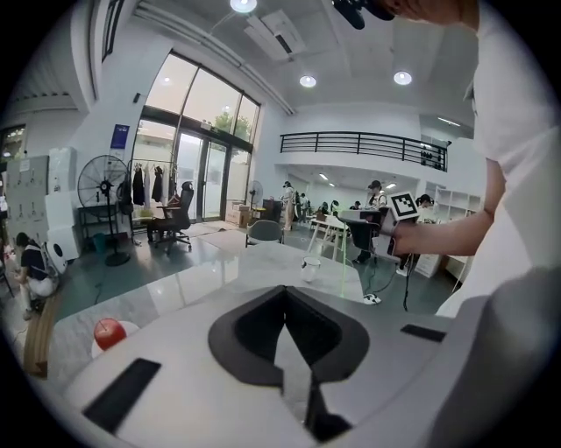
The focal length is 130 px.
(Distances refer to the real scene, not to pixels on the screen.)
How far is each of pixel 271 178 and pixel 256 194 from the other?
1253 millimetres

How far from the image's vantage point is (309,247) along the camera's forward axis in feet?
8.97

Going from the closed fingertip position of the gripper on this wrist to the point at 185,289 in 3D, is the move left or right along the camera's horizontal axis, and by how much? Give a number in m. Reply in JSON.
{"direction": "left", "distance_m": 0.345}

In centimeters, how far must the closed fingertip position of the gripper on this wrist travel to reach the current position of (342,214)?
27.2

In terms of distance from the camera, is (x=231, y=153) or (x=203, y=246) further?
(x=231, y=153)

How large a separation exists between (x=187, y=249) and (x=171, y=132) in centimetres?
268.8

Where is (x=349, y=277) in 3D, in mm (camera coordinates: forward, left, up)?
(605, -337, -278)

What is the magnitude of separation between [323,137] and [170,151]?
15.883 ft

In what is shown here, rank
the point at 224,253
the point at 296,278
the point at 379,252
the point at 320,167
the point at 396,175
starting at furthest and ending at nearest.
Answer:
the point at 320,167
the point at 396,175
the point at 224,253
the point at 296,278
the point at 379,252

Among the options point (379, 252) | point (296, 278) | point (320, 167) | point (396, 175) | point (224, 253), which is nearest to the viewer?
point (379, 252)

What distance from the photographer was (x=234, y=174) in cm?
411.6

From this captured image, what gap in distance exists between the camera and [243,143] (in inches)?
158.77

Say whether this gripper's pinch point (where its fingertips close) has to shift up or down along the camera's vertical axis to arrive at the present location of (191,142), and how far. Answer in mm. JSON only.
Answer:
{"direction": "up", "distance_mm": 2111}

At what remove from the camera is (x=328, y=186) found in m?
6.20

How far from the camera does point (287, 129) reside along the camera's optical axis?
5.08 meters

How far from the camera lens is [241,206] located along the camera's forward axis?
370.2 cm

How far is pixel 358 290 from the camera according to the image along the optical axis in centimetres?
50.7

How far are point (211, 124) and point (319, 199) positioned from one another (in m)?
5.40

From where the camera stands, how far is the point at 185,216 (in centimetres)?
199.5

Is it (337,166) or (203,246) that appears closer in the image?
(203,246)

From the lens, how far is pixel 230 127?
11.358 feet

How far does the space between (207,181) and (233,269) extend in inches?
144.21

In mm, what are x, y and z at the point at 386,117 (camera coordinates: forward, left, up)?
(3152, -3584, 3675)

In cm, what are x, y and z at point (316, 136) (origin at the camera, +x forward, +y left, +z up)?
(449.3, -127.7, 336.3)

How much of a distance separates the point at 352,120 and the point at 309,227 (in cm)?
444.0

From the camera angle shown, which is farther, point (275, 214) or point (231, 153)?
point (275, 214)

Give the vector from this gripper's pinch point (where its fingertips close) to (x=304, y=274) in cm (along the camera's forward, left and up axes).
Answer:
(43.3, -8.5, -16.6)
